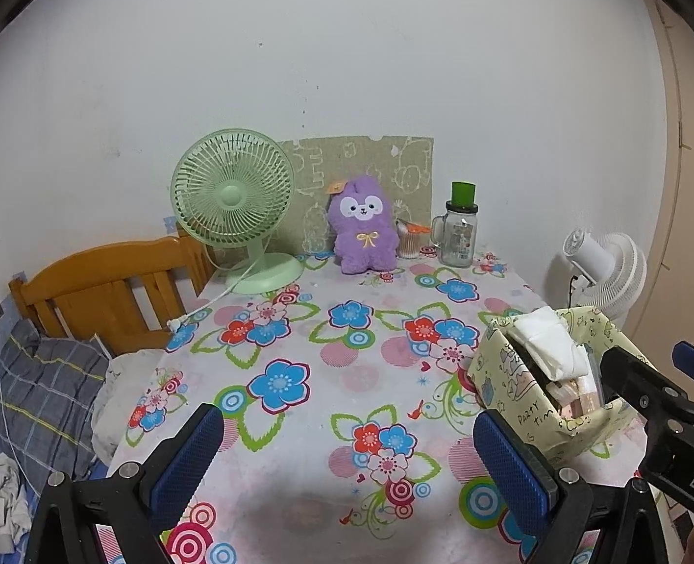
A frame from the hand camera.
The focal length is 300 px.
Prompt: Can you estimate how far the flowered table at column 323, row 370 is from the green desk fan at column 233, row 208?
Response: about 29.6 centimeters

Prompt: Ranking the wooden bedhead at column 98, row 291 and the green lid at column 463, row 194 by distance from the camera, which comes out farther?
Response: the wooden bedhead

Prompt: Who's closer to the camera, the folded white cloth at column 546, row 343 or the green desk fan at column 233, row 208?
Response: the folded white cloth

Prompt: Could you estimate how far the surface at column 431, row 290 is from the camera?
Response: about 56.2 centimeters

Prompt: How far from the folded white cloth at column 546, row 343 is the wooden bedhead at column 98, row 291?
Response: about 105.0 centimeters

Prompt: At what distance from the camera does the purple plush toy at column 364, row 230 appear?
Response: about 61.6 centimeters

Prompt: How far away does the flowered table at column 323, row 370 sit from the point where this was shot?
Response: about 38.7 centimeters

Prompt: If I'm looking through this camera, how far away is the pale yellow fabric basket at column 534, row 409?
Response: about 20.7 centimeters

